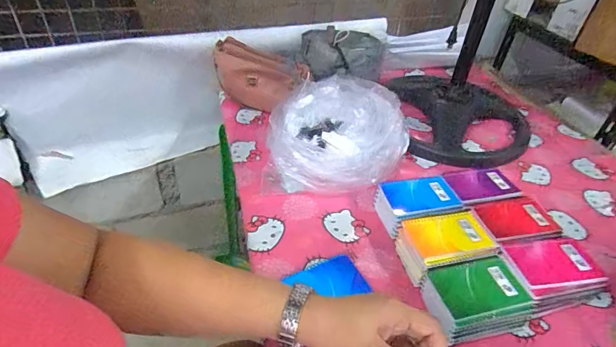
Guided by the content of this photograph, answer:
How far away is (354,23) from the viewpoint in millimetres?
1060

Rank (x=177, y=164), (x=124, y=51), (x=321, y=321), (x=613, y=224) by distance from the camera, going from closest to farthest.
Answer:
(x=321, y=321) → (x=613, y=224) → (x=124, y=51) → (x=177, y=164)

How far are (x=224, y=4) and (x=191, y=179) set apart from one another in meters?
0.525

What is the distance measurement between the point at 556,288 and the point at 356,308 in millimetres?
395

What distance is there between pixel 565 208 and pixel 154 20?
1.018 m

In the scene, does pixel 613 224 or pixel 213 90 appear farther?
pixel 213 90

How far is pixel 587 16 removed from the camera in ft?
3.248

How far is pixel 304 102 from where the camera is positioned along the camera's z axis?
0.807 metres

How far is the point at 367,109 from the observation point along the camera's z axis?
0.810 meters

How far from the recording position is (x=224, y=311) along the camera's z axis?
1.140ft

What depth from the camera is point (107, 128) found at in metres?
1.032

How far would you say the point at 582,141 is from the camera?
3.178 ft

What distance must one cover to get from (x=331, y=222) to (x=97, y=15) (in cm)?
72.1

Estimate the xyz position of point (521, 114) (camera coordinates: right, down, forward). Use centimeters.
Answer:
(55.6, -15.3, 101.3)

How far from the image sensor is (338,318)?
339 mm

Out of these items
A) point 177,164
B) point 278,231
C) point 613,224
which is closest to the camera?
point 278,231

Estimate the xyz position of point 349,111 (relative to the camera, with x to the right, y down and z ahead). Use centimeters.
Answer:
(8.8, -13.1, 82.0)

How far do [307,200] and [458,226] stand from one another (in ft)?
0.898

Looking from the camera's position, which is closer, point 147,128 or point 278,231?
point 278,231

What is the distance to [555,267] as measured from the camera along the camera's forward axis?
0.594 meters

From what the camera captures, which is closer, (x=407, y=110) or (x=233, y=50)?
(x=233, y=50)

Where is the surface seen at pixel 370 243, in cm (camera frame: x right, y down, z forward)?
(10.9, 12.2, 67.9)
